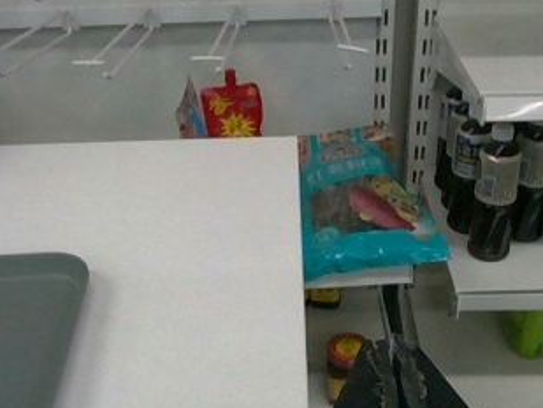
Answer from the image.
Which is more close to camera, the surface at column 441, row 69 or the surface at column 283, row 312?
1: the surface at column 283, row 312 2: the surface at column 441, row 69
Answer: 1
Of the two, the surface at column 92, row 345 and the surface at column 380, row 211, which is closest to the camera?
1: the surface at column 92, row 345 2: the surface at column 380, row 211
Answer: 1
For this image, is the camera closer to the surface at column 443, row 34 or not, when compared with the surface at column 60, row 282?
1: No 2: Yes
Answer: 1
